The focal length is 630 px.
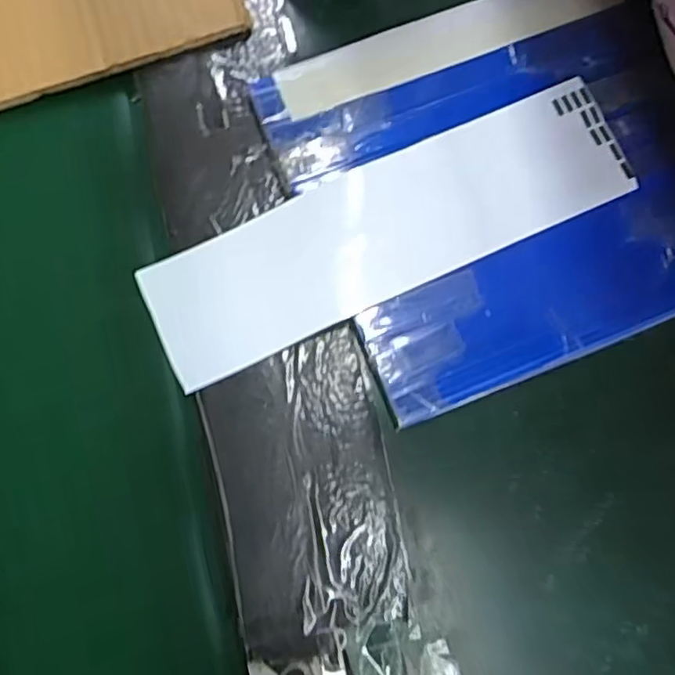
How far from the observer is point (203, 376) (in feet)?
0.965

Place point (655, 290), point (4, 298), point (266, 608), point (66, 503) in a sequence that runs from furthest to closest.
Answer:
point (4, 298), point (66, 503), point (655, 290), point (266, 608)

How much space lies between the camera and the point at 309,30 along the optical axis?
331 millimetres

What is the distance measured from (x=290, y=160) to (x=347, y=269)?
0.064m

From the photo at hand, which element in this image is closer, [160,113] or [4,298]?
[160,113]

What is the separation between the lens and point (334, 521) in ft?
0.929

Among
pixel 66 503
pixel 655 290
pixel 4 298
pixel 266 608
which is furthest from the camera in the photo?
pixel 4 298

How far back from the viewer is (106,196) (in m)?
0.673

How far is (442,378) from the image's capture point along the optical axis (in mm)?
291

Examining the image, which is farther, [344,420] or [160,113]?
[160,113]

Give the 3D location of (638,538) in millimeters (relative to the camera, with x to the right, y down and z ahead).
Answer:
(138, 92, 288)

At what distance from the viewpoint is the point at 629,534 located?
11.31 inches

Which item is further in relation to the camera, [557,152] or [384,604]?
[557,152]

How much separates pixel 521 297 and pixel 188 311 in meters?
0.160

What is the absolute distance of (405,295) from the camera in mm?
296

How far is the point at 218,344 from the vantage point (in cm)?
29.7

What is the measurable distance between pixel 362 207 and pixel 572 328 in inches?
4.54

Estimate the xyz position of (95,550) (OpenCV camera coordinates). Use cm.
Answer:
(-20.1, 17.7, 52.1)

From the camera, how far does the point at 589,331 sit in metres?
0.297

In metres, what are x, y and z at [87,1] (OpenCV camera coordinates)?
(-0.148, -0.199, 0.372)

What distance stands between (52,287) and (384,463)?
48.5 centimetres

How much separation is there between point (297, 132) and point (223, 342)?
112mm

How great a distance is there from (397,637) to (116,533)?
0.341 m
